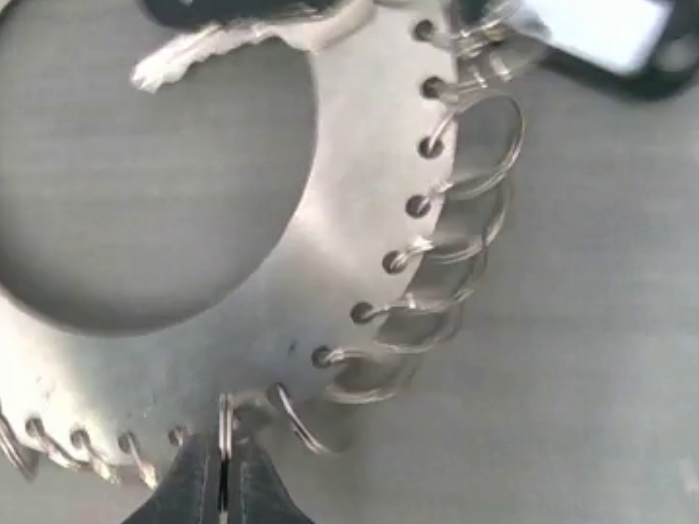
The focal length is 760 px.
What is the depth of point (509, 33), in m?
0.14
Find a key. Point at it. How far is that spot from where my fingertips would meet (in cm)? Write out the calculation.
Where the fingertips would meet: pixel (229, 458), depth ≈ 14.9 cm
Key: pixel (311, 32), depth ≈ 14.5 cm
Forward = object depth - fingertip depth = 14.5 - 14.9 = -0.4 cm
Right of the fingertips ≈ 1.6 cm
Down from the fingertips ≈ -8.2 cm
Distance = √(forward² + right² + down²) = √((-0.4)² + 1.6² + (-8.2)²) = 8.4 cm
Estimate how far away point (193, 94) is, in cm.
16.4
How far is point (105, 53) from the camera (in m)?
0.17
